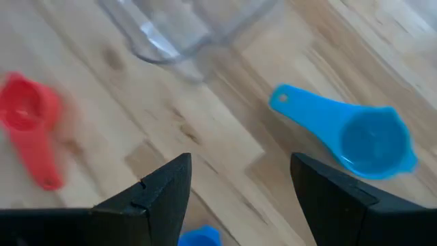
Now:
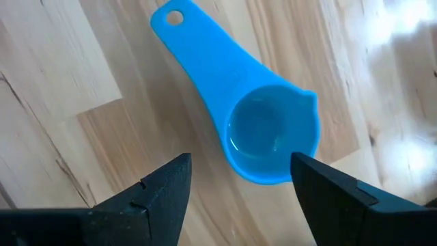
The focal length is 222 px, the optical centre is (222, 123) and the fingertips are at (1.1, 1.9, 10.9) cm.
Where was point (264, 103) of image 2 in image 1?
[359, 125]
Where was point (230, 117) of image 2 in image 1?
[338, 141]
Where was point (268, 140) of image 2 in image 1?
[371, 148]
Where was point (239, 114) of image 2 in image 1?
[344, 137]
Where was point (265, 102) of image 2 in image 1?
[359, 124]
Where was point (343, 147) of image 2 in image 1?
out of view
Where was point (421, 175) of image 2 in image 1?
out of view
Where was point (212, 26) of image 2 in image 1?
[307, 95]
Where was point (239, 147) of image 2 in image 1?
[351, 159]
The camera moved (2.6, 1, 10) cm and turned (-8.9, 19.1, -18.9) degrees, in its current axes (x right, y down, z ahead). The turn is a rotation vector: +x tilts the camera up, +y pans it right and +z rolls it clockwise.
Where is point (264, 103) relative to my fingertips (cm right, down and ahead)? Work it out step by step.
In image 1: (359, 125)
Lens distortion: small, but there's too little parallax to triangulate reliably
Depth ≈ 16.3 cm
Right of the camera = (x - centre x) × depth / focal length = (264 - 222) × 16.3 / 222 = 3.1 cm
Down from the camera = (y - centre y) × depth / focal length = (103 - 123) × 16.3 / 222 = -1.5 cm
From the fingertips = (right, down, depth) - fingertips = (3.1, -1.5, 16.3) - (1.1, 1.9, 10.9) = (2.0, -3.4, 5.4) cm
Between the fingers? no
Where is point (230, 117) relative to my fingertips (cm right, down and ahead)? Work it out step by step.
In image 1: (338, 141)
Lens distortion: small
Corrected for the turn = (338, 141) rotated by (8.9, -19.1, 18.9) degrees = (250, 128)
Disparity in x = 250 - 230 = 20 px
Pixels from centre = 250 - 222 = 28 px
Depth = (focal length × move right - pixels from centre × move ahead) / disparity = (222 × 2.6 - 28 × 10) / 20 = (577.2 - 280) / 20 = 297.2 / 20 = 14.9 cm
Right of the camera = (x - centre x) × depth / focal length = (230 - 222) × 14.9 / 222 = 0.5 cm
Down from the camera = (y - centre y) × depth / focal length = (117 - 123) × 14.9 / 222 = -0.4 cm
From the fingertips = (right, down, depth) - fingertips = (0.5, -0.4, 14.9) - (1.1, 1.9, 10.9) = (-0.6, -2.3, 4.0) cm
Between the fingers? no
